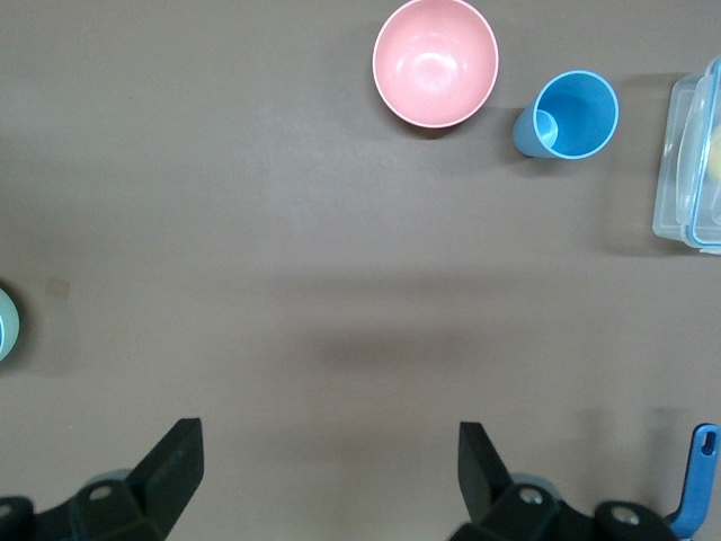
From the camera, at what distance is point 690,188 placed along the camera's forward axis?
47.6 cm

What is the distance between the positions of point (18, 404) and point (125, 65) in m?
0.47

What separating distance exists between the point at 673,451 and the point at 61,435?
0.83 m

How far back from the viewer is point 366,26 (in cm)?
51.0

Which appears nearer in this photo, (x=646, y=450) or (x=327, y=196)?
(x=327, y=196)

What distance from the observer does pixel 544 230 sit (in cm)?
54.3

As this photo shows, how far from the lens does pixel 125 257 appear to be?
1.814ft

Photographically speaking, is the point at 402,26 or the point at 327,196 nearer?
the point at 402,26

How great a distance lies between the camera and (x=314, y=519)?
0.60 m

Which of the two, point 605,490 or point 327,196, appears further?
point 605,490

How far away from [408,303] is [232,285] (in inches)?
8.88

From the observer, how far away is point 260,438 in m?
0.59

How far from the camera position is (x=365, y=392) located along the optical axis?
0.58 metres

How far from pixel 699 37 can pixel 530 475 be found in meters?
0.58

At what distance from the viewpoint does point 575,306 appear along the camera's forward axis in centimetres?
55.6

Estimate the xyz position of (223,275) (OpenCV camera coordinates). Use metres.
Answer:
(-0.178, 0.004, 0.555)

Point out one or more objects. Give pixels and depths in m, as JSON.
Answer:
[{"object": "pink bowl", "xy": [434, 63], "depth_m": 0.502}]

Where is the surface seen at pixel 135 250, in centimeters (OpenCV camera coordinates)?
(-29.0, -2.7, 55.2)
